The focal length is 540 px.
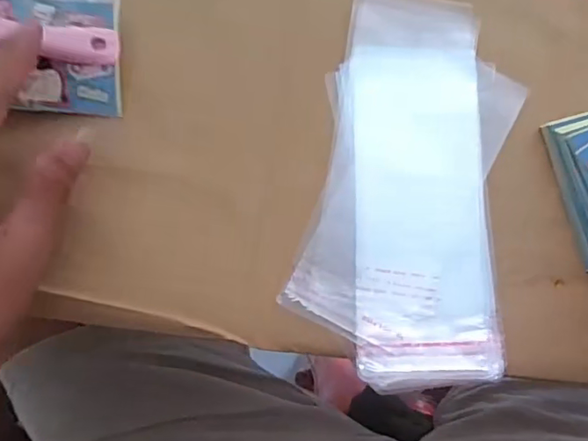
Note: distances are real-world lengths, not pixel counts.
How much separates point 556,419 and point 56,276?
1.412 feet

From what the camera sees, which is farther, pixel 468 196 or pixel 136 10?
pixel 136 10

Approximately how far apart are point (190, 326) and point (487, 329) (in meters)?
0.16

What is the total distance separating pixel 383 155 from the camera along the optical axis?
12.01 inches

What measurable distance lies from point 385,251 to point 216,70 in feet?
0.47

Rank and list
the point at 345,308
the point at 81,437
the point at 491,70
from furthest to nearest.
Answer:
1. the point at 81,437
2. the point at 491,70
3. the point at 345,308

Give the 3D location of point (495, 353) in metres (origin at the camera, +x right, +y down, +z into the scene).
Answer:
(0.111, 0.073, 0.275)

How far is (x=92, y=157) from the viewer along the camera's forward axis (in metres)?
0.31

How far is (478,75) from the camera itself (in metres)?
0.31

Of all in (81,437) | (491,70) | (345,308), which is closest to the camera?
(345,308)

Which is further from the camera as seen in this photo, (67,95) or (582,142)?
(67,95)

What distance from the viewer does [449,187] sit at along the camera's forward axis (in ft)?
0.98

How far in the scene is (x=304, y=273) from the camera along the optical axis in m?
0.29

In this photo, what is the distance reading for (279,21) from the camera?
340 millimetres

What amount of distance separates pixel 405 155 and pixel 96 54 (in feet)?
0.58

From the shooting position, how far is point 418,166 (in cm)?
30.3

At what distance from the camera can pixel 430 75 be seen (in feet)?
1.03

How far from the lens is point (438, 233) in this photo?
29.5 cm

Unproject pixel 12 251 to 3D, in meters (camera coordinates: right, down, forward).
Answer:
(-0.120, 0.016, 0.264)

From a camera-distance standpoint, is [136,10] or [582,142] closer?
[582,142]

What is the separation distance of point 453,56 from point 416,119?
45 millimetres

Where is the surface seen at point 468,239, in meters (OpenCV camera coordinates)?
(0.100, 0.011, 0.292)

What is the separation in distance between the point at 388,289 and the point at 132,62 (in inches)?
7.49
